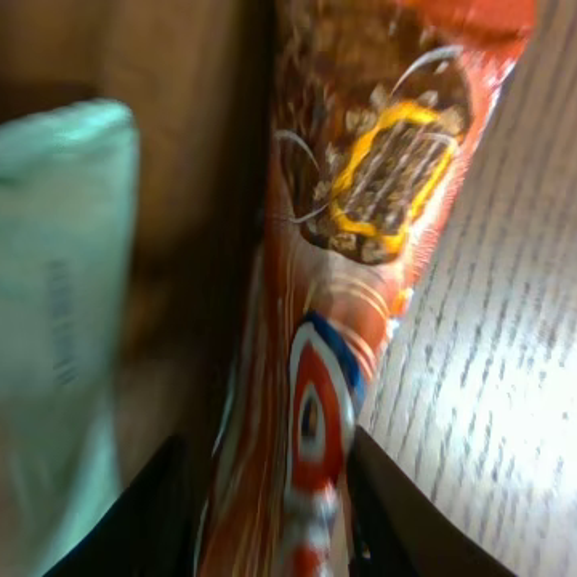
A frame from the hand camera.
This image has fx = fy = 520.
Moving straight along its axis, the tool tip reaches the level of the packet @ column 391, row 64 after 1.0 in.
In the photo, the packet @ column 391, row 64 is found to the right of the gripper.
In the gripper frame, the vertical correction needed to align with the packet @ column 391, row 64 is 2.7 in up.
